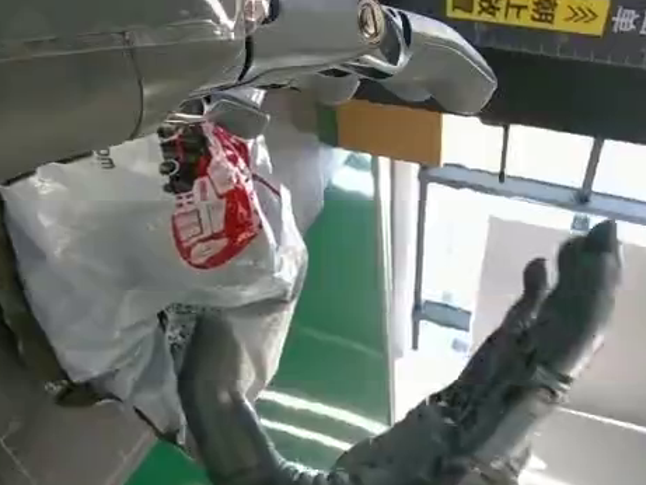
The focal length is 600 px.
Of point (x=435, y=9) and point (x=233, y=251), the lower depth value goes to point (x=233, y=251).
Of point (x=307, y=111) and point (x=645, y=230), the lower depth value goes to point (x=307, y=111).
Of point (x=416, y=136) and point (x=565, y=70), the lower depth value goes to point (x=565, y=70).
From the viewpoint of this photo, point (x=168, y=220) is 224 mm away.
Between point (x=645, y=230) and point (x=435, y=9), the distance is 3179 mm.
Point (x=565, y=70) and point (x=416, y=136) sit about 215 mm from each other.
